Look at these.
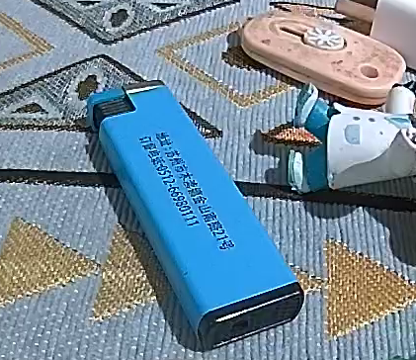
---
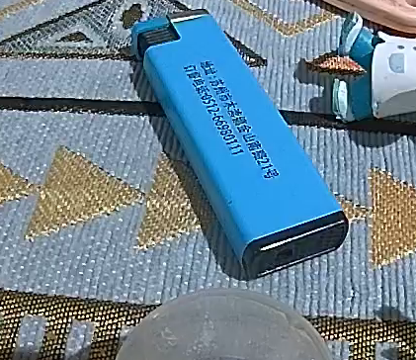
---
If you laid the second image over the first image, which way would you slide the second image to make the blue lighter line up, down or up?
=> Down.
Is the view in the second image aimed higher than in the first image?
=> No.
